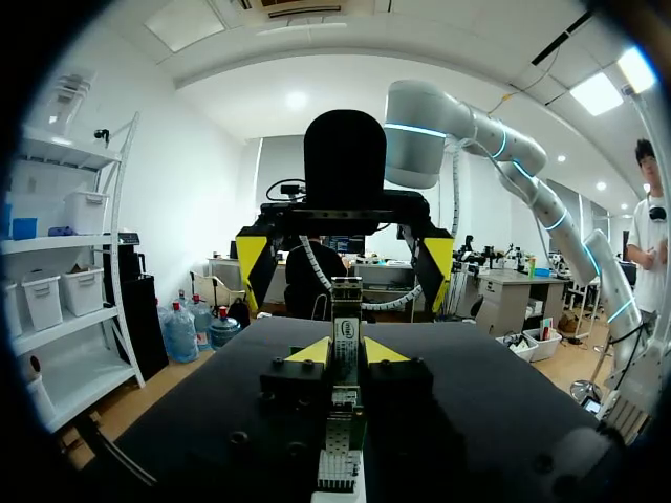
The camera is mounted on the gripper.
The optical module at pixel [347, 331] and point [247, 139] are 12.5 feet apart.
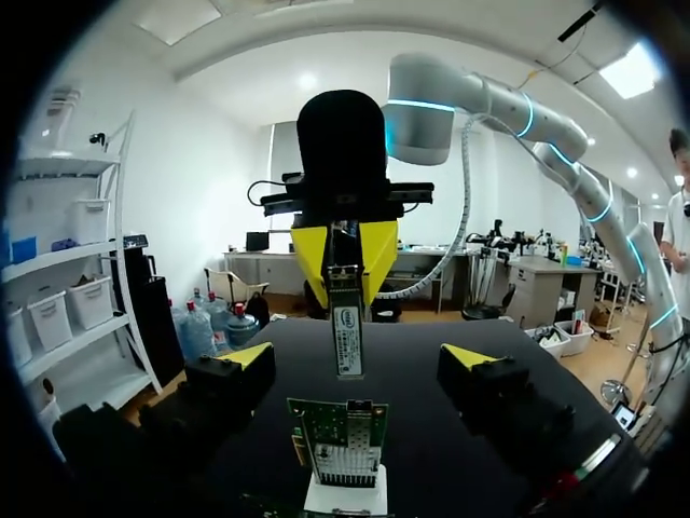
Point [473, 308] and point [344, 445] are 5.8 feet apart.
